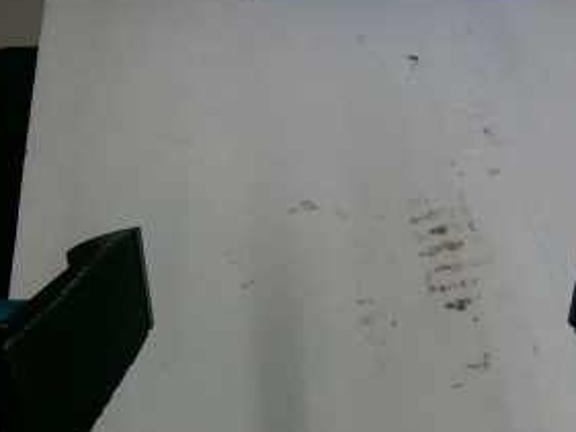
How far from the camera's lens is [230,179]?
27.1 cm

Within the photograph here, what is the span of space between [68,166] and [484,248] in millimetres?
251

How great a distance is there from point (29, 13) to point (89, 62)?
1265 mm

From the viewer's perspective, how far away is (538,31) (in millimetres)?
334

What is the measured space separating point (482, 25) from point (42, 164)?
0.323 meters

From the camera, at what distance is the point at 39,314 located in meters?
0.066

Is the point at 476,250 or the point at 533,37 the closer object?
the point at 476,250

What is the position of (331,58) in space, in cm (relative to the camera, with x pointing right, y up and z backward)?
(3.1, 11.1, -31.2)

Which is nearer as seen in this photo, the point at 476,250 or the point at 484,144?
the point at 476,250

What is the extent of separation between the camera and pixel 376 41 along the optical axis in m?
0.320

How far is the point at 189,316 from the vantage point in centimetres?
23.7

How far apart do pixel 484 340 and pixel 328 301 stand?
0.088 metres

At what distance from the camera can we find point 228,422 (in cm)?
21.7

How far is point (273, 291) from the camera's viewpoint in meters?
0.244

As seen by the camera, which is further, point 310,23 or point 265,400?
point 310,23

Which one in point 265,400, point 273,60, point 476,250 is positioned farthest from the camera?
point 273,60

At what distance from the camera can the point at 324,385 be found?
22.6cm

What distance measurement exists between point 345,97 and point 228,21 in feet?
0.339

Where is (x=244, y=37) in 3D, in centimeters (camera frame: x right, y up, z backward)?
(-3.0, 12.6, -31.6)

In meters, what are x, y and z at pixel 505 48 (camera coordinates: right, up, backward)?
(0.164, 0.127, -0.325)

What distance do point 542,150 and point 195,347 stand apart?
0.252 meters

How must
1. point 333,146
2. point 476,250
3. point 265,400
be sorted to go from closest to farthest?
1. point 265,400
2. point 476,250
3. point 333,146

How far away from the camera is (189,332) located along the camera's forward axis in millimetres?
234
